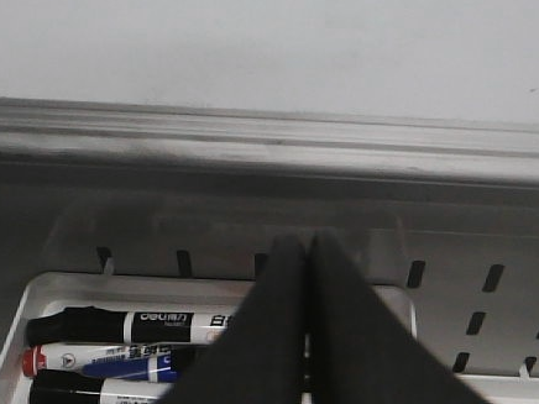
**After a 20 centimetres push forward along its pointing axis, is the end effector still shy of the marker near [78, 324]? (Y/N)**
N.

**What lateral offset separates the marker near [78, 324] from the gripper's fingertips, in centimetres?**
left 11.4

